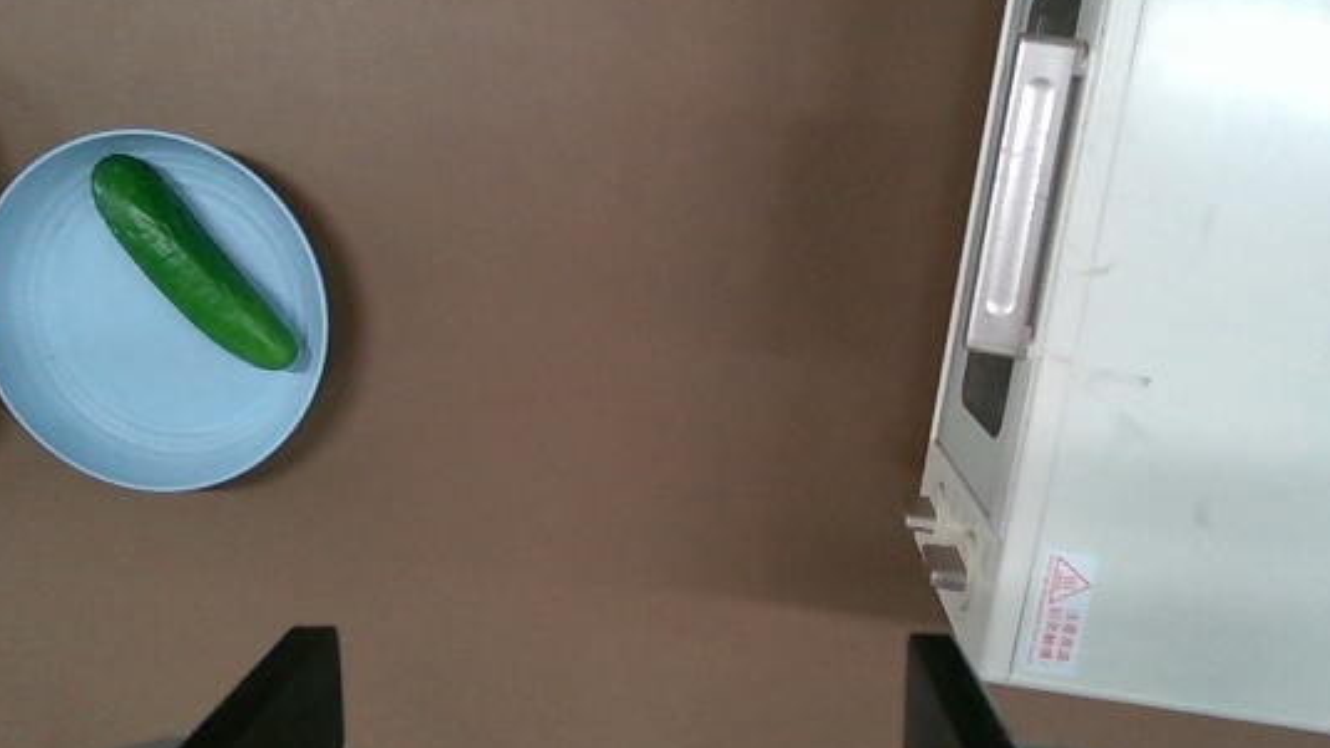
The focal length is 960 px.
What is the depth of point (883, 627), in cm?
62.3
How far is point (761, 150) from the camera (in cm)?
58.3
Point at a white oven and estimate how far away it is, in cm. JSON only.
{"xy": [1288, 277], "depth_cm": 37.8}
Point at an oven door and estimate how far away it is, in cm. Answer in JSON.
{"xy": [1008, 381], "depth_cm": 42.5}
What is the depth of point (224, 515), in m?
0.628
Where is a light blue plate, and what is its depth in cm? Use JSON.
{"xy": [68, 401], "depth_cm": 60.8}
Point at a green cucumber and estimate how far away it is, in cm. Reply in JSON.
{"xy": [192, 262], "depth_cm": 56.2}
